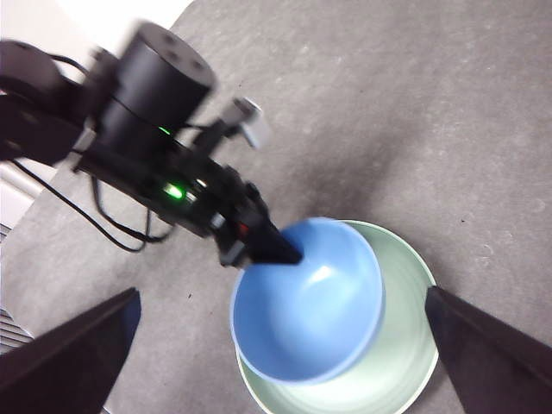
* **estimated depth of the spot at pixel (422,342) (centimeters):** 33.8
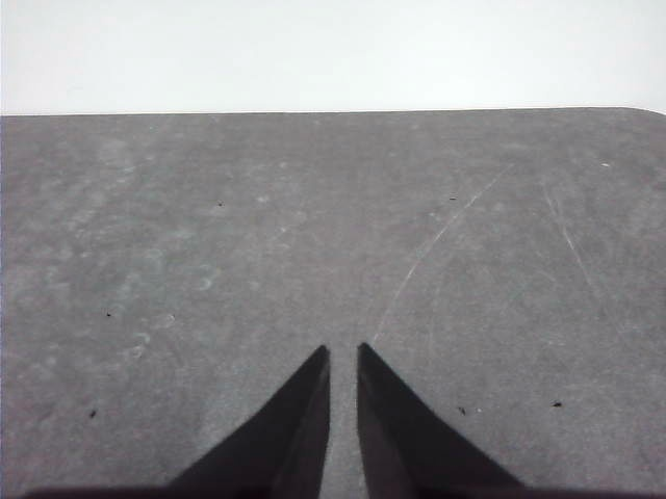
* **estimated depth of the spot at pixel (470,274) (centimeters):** 35.8
